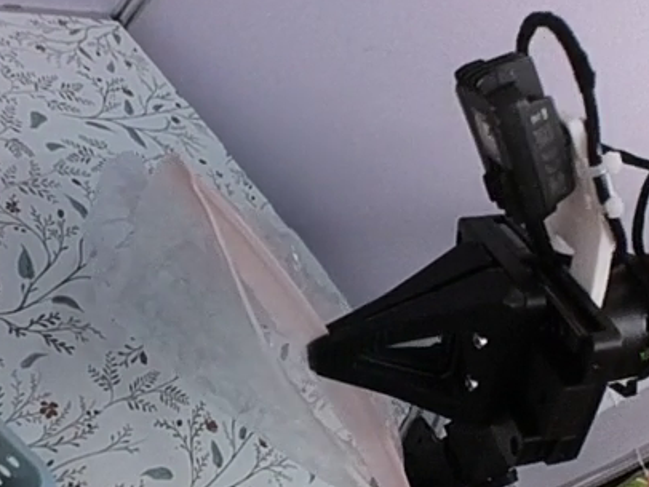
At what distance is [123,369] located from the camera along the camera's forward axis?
0.397 m

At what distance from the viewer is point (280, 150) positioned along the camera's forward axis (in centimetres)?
76.9

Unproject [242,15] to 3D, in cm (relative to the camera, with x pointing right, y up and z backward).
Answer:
(-11.3, 33.5, -74.5)

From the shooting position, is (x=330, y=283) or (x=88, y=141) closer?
(x=88, y=141)

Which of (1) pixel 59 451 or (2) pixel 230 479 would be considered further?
(2) pixel 230 479

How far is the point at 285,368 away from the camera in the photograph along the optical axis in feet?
0.668

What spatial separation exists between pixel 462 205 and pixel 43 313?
20.38 inches

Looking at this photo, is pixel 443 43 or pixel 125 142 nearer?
pixel 125 142

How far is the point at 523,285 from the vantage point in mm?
189

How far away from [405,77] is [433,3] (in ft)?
0.346

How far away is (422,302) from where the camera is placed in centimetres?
20.1

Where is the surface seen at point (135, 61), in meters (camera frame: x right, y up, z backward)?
(-0.260, 0.261, -0.708)

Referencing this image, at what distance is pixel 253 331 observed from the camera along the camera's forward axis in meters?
0.194

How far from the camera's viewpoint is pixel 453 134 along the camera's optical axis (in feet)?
2.232

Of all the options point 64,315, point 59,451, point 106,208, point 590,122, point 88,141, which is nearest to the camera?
point 590,122

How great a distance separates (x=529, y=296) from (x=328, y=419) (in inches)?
3.69

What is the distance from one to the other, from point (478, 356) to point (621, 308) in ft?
0.211

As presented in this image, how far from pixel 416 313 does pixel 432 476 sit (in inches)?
16.70

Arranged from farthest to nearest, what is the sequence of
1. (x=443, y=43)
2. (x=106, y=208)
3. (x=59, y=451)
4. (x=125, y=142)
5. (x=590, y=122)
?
1. (x=443, y=43)
2. (x=125, y=142)
3. (x=106, y=208)
4. (x=59, y=451)
5. (x=590, y=122)

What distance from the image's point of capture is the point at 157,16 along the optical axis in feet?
2.603

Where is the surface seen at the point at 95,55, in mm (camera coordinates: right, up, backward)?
(-294, 254, -644)

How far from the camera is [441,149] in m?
0.689

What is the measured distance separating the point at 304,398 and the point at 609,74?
59.3 centimetres
